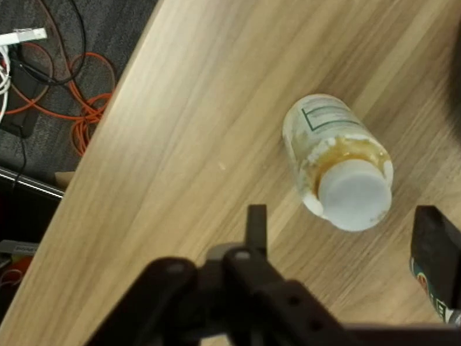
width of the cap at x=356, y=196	1 in
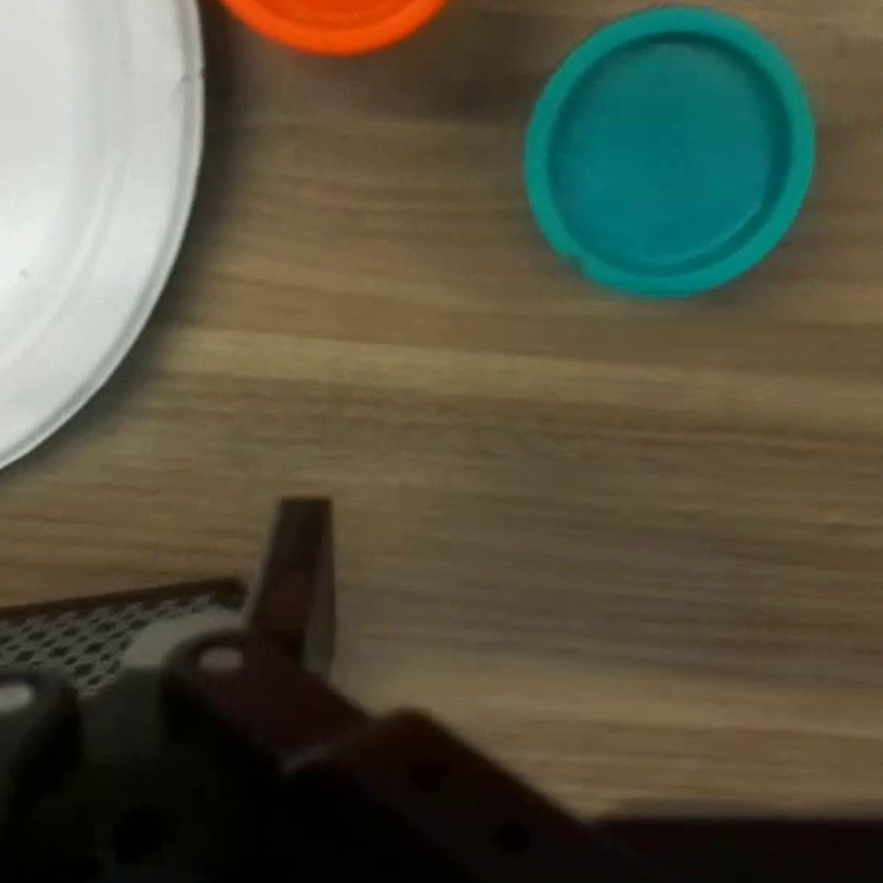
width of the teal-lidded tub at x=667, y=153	2 in
